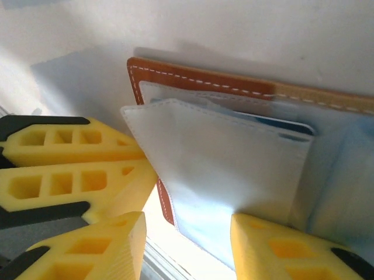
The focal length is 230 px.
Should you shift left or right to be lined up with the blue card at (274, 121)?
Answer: Right, I think.
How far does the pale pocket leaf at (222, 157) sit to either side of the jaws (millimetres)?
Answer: It's 11 mm right.
